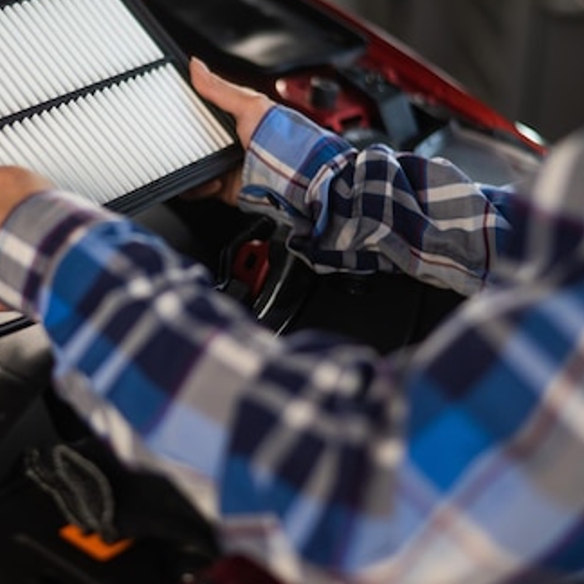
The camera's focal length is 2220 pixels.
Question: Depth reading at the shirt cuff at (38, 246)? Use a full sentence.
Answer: In this image, the depth of the shirt cuff at (38, 246) is roughly 1.36m.

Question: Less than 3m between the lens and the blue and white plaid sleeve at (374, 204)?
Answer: yes

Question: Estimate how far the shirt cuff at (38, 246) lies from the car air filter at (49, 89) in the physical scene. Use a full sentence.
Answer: The straight-line distance between the car air filter at (49, 89) and the shirt cuff at (38, 246) is 0.25m.

